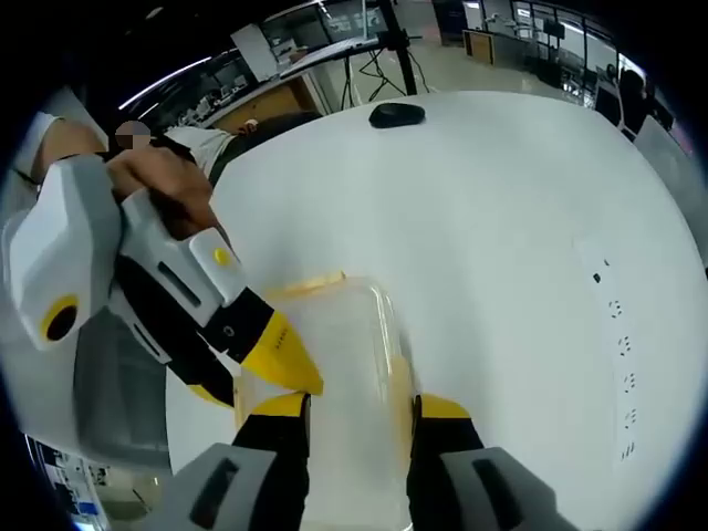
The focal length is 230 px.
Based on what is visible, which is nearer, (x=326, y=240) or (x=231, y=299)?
(x=231, y=299)

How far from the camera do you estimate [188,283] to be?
0.07 m

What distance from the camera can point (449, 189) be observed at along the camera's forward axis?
0.25 meters

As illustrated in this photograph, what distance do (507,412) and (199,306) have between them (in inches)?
8.70

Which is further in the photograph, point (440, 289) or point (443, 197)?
point (443, 197)

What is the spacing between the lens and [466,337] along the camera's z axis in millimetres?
180

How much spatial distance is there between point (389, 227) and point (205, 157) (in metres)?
0.94

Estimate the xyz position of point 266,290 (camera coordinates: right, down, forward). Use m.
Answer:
(-0.106, 0.010, 0.263)

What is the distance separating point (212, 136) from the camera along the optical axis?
74.2cm

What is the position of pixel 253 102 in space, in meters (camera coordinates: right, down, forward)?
(-0.761, -1.353, 1.235)

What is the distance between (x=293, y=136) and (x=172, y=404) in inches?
22.41

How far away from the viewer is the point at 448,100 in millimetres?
358

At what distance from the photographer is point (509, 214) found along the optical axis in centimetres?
21.4

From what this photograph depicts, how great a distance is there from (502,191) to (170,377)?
531 mm

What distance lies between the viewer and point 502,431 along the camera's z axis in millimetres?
134

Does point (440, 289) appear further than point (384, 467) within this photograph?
Yes

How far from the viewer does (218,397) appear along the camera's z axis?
128mm

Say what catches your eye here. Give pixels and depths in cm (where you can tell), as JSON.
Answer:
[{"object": "clear container", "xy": [331, 377]}, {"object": "dark mouse", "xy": [396, 115], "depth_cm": 33.0}, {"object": "white table", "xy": [497, 231], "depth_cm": 21.1}]
